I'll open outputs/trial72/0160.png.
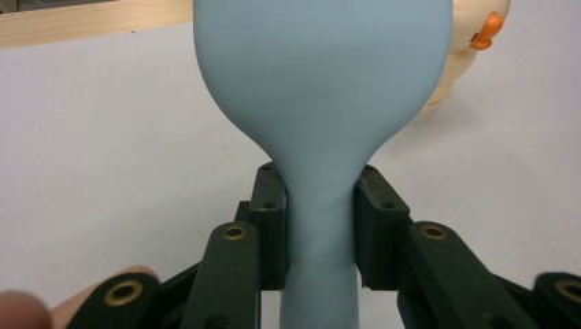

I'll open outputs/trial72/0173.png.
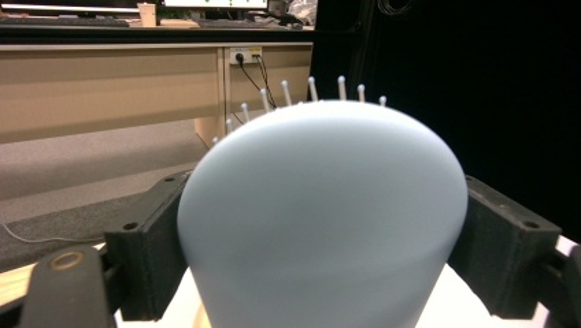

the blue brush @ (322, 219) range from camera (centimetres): 7.0
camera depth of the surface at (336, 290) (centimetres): 7.4
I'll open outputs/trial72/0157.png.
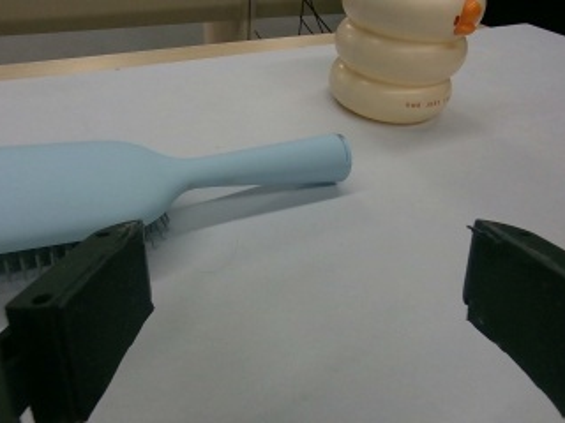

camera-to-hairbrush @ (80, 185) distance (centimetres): 17.3
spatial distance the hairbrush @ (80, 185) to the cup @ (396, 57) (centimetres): 22.5
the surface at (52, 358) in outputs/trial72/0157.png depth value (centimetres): 6.2
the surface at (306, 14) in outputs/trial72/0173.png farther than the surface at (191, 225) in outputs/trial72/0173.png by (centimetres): 174.3
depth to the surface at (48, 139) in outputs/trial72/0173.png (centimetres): 195.4
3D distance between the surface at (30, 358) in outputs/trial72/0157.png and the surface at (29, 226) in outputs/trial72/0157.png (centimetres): 12.3
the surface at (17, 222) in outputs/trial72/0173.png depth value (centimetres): 128.4
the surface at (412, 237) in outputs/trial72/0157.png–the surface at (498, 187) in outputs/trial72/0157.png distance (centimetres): 9.3
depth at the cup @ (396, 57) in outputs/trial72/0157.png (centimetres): 27.6
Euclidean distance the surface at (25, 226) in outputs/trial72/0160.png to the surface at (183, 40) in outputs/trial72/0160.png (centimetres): 20.3
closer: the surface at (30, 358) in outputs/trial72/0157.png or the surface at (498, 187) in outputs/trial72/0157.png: surface at (30, 358) in outputs/trial72/0157.png
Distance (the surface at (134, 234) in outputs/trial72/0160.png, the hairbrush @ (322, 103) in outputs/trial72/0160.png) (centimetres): 15.9
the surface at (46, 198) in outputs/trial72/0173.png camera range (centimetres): 143.6
